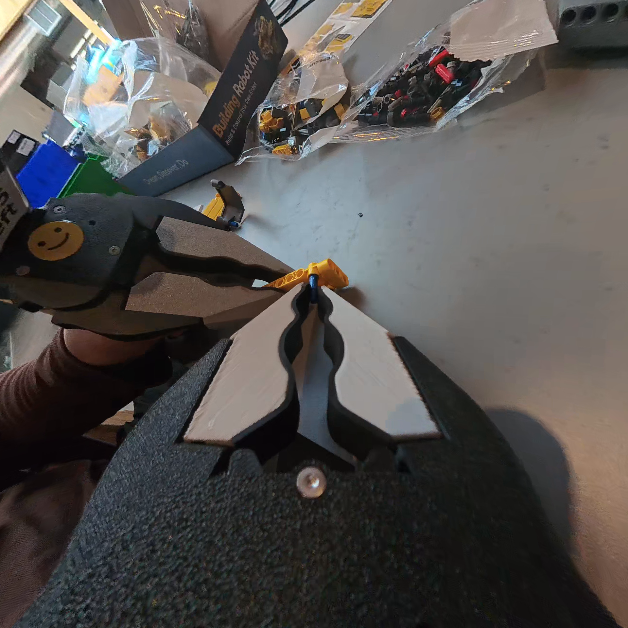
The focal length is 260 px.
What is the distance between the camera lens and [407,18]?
244 millimetres

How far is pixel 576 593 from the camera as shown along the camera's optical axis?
1.65 inches

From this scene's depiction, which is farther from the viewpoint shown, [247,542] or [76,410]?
[76,410]

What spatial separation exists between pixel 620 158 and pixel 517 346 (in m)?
0.09

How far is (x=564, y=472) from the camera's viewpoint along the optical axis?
85 mm

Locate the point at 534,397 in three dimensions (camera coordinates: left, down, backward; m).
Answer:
(-0.081, 0.031, -0.096)

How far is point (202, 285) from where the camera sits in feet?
0.50

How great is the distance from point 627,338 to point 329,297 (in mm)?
104

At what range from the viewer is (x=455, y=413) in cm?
7.0

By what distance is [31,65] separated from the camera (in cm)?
407.3

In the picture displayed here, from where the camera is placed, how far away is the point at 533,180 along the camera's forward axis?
125 millimetres

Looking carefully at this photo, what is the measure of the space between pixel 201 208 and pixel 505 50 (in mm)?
334

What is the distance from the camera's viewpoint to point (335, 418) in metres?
0.07

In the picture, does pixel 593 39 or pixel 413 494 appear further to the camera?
pixel 593 39

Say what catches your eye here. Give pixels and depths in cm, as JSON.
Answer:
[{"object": "yellow beam", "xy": [334, 273], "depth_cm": 14.7}, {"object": "small yellow-grey assembly", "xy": [226, 203], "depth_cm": 27.6}, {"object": "blue pin", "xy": [312, 287], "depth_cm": 14.2}, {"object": "dark box", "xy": [237, 102], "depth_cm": 34.3}]

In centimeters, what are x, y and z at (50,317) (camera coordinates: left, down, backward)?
(390.8, 5.6, -390.4)

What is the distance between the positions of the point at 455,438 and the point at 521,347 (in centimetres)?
6.4
